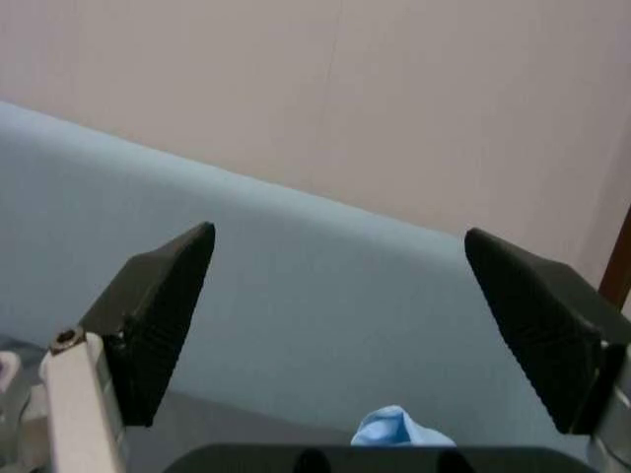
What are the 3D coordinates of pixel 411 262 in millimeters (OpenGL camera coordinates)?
(210, -38, -674)

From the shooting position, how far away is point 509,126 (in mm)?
678

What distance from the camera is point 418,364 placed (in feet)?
2.352

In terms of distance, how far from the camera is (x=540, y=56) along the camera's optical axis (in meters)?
0.659

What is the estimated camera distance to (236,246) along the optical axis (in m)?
0.687

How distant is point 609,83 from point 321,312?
708 mm

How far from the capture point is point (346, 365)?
0.720 m

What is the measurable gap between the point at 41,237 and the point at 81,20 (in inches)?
14.01

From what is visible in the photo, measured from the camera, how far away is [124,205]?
26.25 inches

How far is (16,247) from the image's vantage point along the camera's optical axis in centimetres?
67.4

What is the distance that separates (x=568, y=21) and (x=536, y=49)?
0.075m

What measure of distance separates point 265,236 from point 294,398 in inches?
11.41

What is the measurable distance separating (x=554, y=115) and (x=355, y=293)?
0.511m

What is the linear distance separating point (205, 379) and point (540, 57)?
0.892 metres

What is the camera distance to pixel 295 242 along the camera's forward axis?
68.3cm

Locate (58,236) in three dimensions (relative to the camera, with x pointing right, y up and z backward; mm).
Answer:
(-537, 5, -674)

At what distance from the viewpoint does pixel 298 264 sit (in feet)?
2.262

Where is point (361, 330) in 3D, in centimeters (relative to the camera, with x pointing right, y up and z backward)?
(10.8, -15.1, -70.1)
